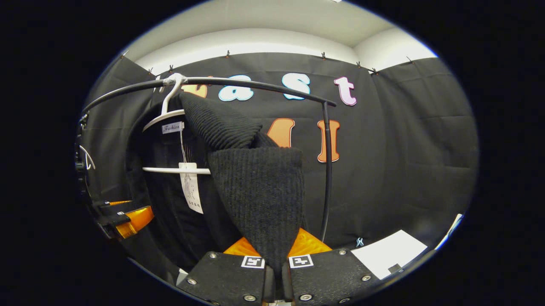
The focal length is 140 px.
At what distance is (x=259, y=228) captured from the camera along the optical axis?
0.095 m

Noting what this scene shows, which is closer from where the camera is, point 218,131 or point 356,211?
point 218,131

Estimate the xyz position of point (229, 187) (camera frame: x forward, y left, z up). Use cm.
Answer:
(10.9, 3.8, -3.1)

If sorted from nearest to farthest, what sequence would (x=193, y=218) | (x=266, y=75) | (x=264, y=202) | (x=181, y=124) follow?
1. (x=264, y=202)
2. (x=181, y=124)
3. (x=193, y=218)
4. (x=266, y=75)

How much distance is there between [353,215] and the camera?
94.6cm

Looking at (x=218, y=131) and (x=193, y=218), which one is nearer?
(x=218, y=131)

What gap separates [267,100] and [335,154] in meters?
0.634

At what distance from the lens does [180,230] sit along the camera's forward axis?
0.201 metres

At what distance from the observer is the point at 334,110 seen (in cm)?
87.4

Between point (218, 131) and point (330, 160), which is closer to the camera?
point (218, 131)

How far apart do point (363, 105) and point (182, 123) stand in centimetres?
120.8

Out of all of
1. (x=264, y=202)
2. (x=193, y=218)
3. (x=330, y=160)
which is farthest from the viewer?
(x=330, y=160)

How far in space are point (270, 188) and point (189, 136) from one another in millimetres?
168

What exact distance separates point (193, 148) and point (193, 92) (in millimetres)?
926

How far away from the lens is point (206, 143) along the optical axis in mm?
124

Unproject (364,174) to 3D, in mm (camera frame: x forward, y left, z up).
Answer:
(915, -727, -168)

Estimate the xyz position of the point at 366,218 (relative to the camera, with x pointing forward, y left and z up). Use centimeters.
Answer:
(94.7, -89.1, -68.3)

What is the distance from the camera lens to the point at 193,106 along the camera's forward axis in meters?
0.139

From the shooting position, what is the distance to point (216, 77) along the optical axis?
0.700 feet

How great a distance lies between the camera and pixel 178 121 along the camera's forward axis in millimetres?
178

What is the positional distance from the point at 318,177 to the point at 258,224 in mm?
882

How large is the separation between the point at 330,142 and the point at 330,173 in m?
0.115

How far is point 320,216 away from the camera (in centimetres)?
93.6
